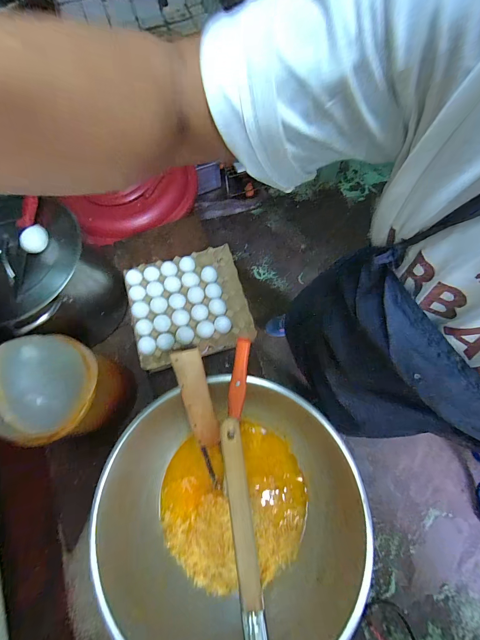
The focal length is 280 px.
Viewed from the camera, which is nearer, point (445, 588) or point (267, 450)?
point (267, 450)

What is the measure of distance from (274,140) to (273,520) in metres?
0.66

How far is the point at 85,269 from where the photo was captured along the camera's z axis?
26.10 inches

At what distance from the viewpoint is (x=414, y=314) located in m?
0.23

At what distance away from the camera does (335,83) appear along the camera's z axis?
0.16 m

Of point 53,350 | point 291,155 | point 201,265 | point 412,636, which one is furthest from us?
point 412,636

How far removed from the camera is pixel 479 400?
0.21m

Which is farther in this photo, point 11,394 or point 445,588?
point 445,588

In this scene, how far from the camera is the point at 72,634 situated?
1.880 ft

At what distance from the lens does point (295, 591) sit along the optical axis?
51.5 cm

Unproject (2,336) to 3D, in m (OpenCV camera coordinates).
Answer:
(-0.443, 0.030, 0.528)

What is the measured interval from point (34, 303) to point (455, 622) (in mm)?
1697

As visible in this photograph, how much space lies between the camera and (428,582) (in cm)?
106.7

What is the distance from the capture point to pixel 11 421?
1.414 feet

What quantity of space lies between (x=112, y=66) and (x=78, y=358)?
0.45 meters

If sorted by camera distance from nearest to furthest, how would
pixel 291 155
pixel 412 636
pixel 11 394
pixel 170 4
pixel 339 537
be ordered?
pixel 291 155
pixel 11 394
pixel 339 537
pixel 412 636
pixel 170 4

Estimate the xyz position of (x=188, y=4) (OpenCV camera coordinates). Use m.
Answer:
(-0.207, -1.274, 1.142)

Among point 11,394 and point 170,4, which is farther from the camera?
point 170,4

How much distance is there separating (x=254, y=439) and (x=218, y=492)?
133mm

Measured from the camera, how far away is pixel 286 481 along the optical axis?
630mm

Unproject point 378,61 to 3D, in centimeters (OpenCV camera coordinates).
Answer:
(7.2, -13.3, 14.6)

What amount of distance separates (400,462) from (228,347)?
998mm

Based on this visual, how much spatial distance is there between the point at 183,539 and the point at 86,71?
712mm
